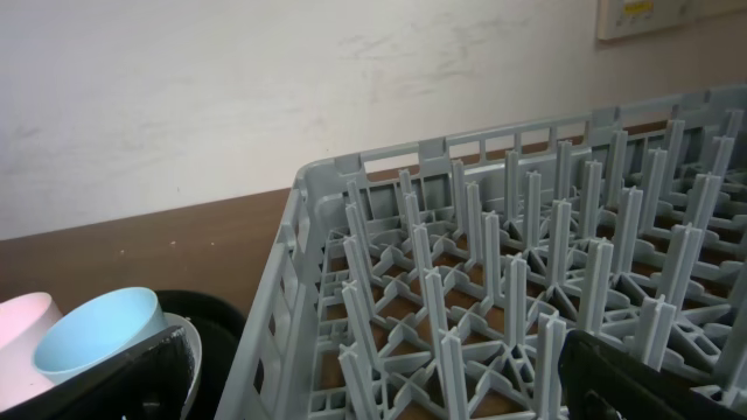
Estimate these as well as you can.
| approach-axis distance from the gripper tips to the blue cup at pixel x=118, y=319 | 0.152 m. |
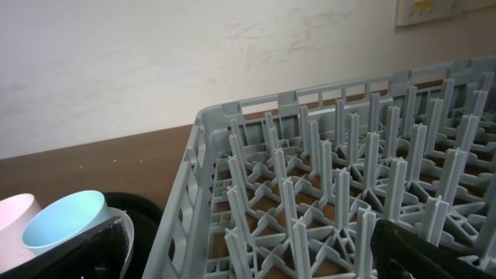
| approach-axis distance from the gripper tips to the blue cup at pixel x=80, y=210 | 0.153 m. |
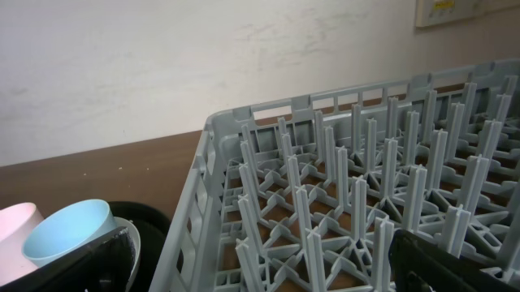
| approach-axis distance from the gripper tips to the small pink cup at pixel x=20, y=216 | 0.165 m. |
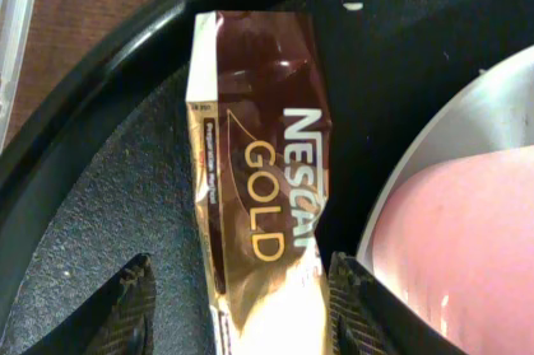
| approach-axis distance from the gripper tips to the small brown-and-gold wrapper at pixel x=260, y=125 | 0.023 m. |
